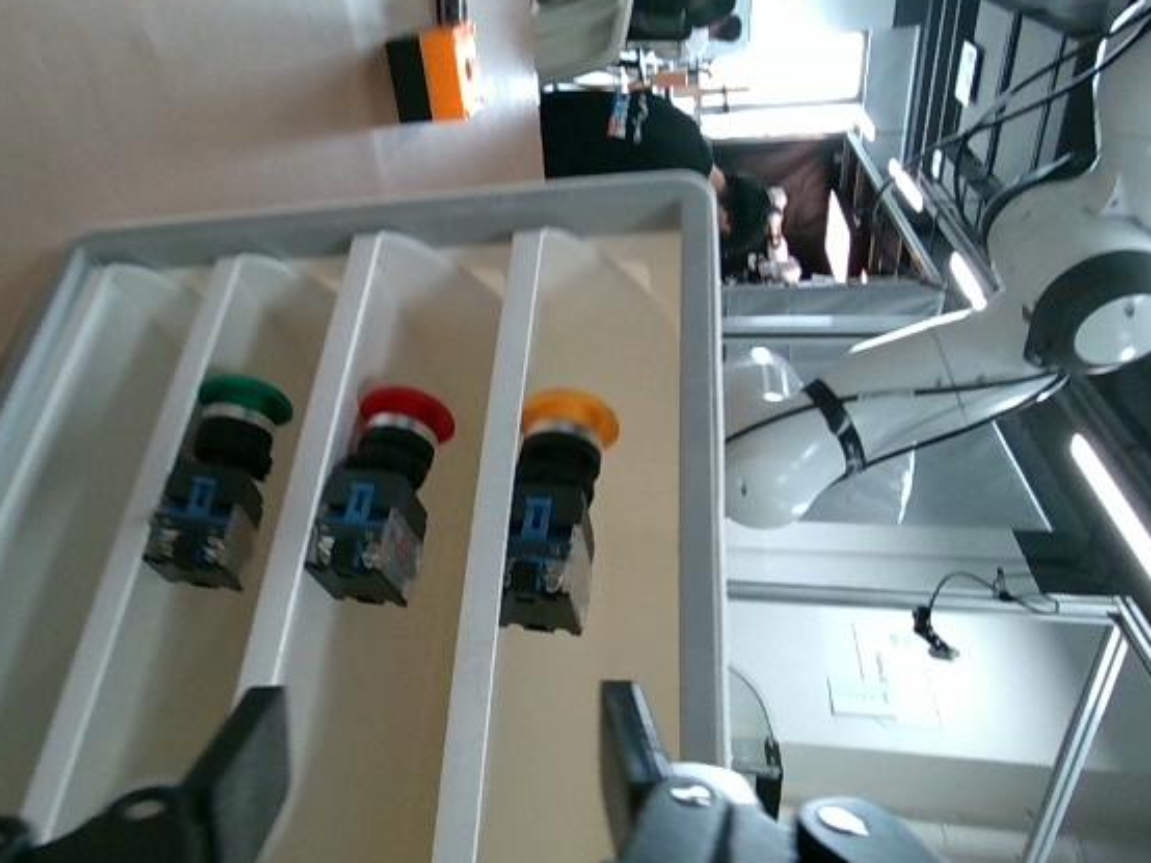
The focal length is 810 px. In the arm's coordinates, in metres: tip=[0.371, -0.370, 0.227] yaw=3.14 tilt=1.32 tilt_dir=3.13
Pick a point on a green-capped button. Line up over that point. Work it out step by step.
Green-capped button: pixel (223, 493)
Where the gripper would land: left of the picture
Gap right in the picture ≈ 0.098 m
Gap up in the picture ≈ 0.025 m
Picture right, in the arm's axes = (cos(yaw), sin(yaw)) = (cos(3.14), sin(3.14)) = (-1.000, 0.002)
Picture up, in the arm's axes = (-sin(yaw), cos(yaw)) = (-0.002, -1.000)
Move = gap right · picture right + gap up · picture up = 0.098 · (-1.000, 0.002) + 0.025 · (-0.002, -1.000) = (-0.098, -0.025) m
New position = tip + move = (0.371, -0.370) + (-0.098, -0.025) = (0.273, -0.395) m
Distance to move = √((-0.098)² + (-0.025)²) = 0.101 m
Lined up already (within 0.02 m)? 0.101 ≥ 0.02, so no
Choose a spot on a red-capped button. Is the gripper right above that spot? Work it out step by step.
Red-capped button: pixel (383, 504)
Where the gripper would land: left of the picture
Gap right in the picture ≈ 0.100 m
Gap up in the picture ≈ 0.023 m
Picture right, in the arm's axes = (cos(yaw), sin(yaw)) = (cos(3.14), sin(3.14)) = (-1.000, 0.002)
Picture up, in the arm's axes = (-sin(yaw), cos(yaw)) = (-0.002, -1.000)
Move = gap right · picture right + gap up · picture up = 0.100 · (-1.000, 0.002) + 0.023 · (-0.002, -1.000) = (-0.100, -0.023) m
New position = tip + move = (0.371, -0.370) + (-0.100, -0.023) = (0.271, -0.393) m
Distance to move = √((-0.100)² + (-0.023)²) = 0.103 m
Lined up (within 0.02 m)? 0.103 ≥ 0.02, so no
